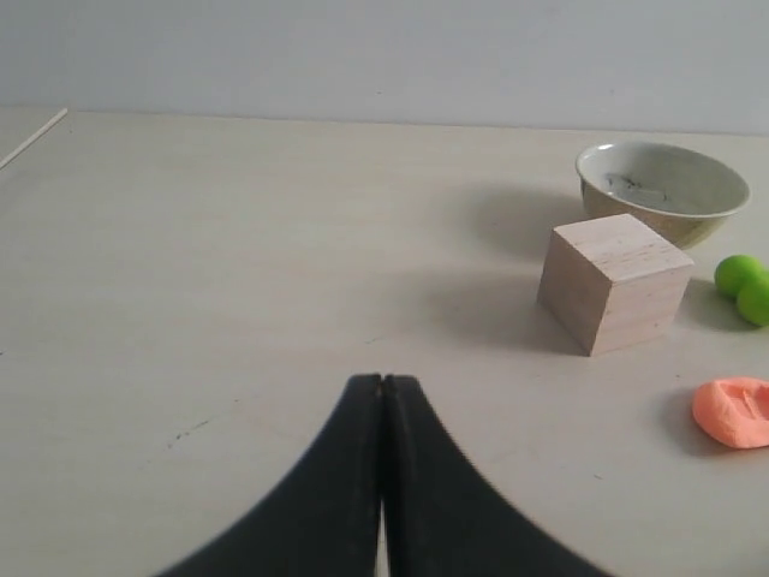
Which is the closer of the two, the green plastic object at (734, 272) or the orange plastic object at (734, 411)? The orange plastic object
